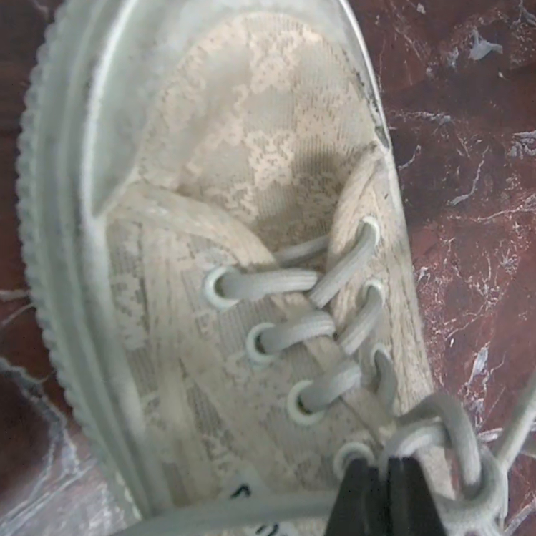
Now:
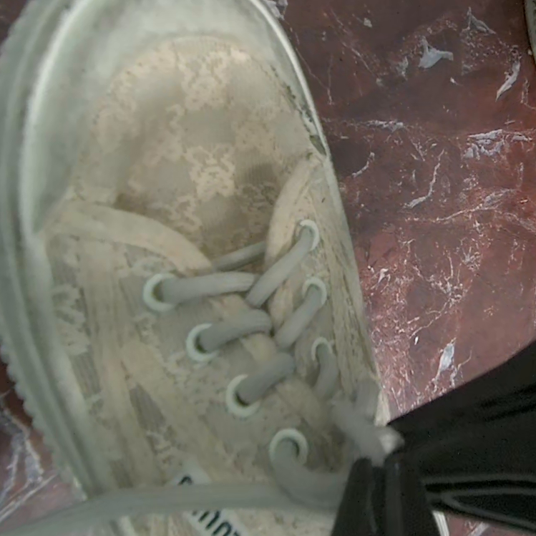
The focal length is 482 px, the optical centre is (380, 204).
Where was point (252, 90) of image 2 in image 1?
[320, 74]
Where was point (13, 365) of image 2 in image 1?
[59, 353]
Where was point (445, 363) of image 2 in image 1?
[478, 367]
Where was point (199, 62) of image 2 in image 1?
[270, 41]
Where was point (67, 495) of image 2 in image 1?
[103, 488]
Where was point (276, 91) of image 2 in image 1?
[345, 76]
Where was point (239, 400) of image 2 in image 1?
[301, 407]
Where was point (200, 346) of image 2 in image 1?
[261, 347]
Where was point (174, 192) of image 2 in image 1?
[231, 178]
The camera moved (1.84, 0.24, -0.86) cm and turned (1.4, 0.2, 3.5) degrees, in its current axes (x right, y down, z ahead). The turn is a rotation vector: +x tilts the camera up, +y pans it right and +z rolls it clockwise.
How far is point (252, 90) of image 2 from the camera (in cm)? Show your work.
Match in image 1: (320, 74)
Lens distortion: small, but non-square pixels can throw off triangulation
Depth ≈ 13.8 cm
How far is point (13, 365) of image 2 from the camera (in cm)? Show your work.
Match in image 1: (59, 353)
Lens distortion: small, but non-square pixels can throw off triangulation
Depth ≈ 11.6 cm
